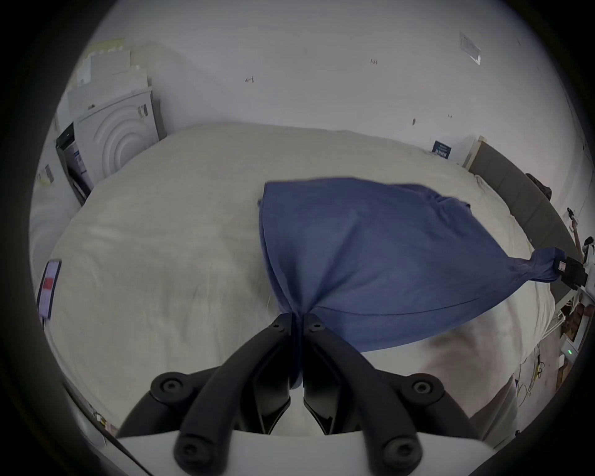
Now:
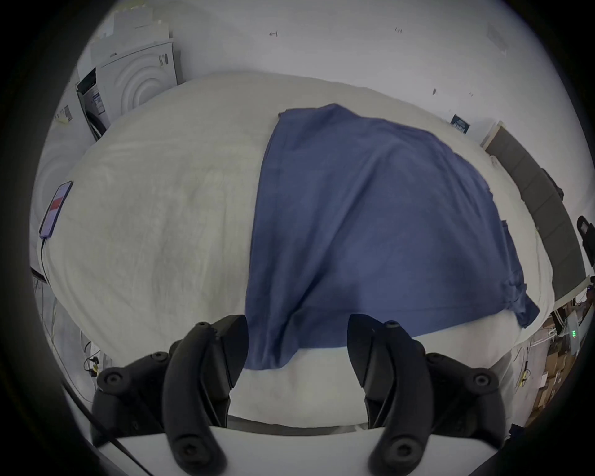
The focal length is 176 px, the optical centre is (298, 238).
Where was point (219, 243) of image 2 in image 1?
hidden
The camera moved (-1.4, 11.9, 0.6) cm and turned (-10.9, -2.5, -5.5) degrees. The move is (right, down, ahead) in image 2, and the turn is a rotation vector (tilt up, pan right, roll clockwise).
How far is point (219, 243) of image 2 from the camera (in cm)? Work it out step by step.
In image 1: hidden, so can't triangulate
Depth: about 16.1 cm
